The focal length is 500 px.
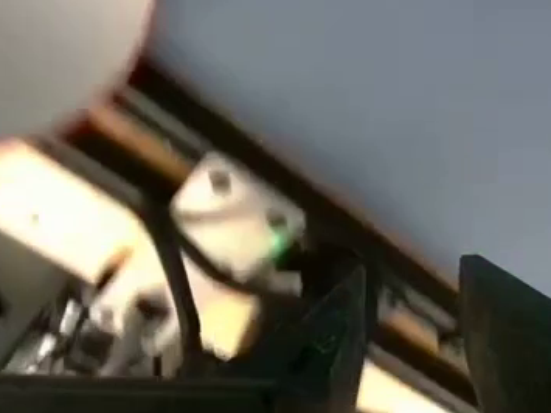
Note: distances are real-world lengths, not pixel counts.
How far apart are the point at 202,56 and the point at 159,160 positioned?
58 millimetres

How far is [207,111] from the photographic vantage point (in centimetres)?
23.7

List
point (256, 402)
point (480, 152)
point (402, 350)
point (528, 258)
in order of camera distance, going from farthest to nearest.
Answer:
point (402, 350), point (528, 258), point (480, 152), point (256, 402)

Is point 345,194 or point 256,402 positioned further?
point 345,194

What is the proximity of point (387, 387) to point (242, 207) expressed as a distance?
17.5 cm

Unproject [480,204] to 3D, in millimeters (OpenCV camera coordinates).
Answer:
(95, -1, 222)

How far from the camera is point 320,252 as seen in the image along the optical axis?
9.20 inches

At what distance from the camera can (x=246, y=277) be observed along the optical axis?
0.869 feet

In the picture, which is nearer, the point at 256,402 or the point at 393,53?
the point at 256,402

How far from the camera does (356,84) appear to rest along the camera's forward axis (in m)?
0.20

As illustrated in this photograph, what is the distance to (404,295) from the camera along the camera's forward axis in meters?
0.26

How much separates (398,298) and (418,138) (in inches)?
3.62

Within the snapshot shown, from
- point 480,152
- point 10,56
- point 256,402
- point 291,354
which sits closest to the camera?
point 256,402

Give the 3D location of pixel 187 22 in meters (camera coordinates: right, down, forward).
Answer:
(-0.035, -0.075, 0.210)

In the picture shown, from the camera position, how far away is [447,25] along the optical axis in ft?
0.56

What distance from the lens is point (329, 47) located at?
7.68 inches

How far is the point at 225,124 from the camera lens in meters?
0.24

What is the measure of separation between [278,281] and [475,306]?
163 mm

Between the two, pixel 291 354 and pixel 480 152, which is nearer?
pixel 291 354

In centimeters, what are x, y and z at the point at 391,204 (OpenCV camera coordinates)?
(5.7, -0.1, 24.2)

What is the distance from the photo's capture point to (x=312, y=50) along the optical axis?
19.8cm

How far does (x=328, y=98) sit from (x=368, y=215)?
0.07m
